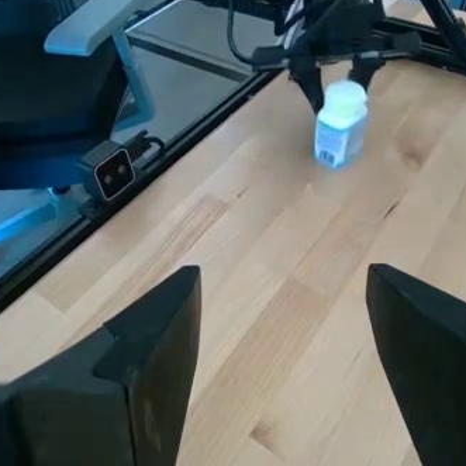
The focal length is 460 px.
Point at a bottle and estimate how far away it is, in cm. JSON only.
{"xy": [342, 116], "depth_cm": 46.9}
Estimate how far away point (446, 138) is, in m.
0.535
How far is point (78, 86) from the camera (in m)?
0.996
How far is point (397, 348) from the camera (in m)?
0.095
